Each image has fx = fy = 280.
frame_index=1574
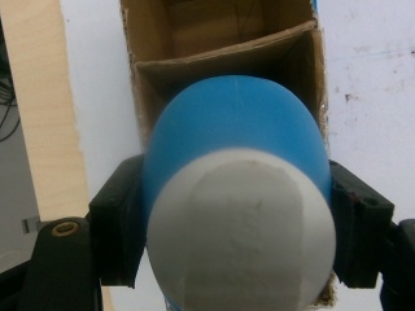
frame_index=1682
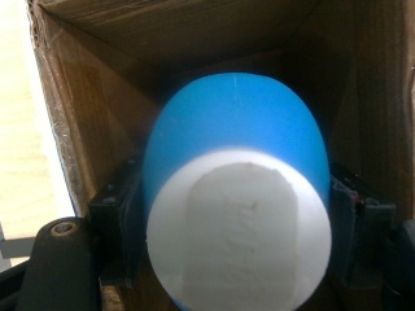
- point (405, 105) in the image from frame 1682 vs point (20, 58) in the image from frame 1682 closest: Point (405, 105) in the image from frame 1682
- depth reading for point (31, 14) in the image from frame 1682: 73 millimeters
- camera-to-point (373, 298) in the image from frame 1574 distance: 320 millimeters
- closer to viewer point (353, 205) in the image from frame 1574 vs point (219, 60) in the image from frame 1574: Point (353, 205) in the image from frame 1574
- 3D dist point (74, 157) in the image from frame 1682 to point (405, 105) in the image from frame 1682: 95 millimeters
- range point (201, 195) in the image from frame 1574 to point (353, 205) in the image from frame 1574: 44 millimeters
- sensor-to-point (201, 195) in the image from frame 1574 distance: 60 millimeters
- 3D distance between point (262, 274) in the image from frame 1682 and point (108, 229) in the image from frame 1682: 38 millimeters
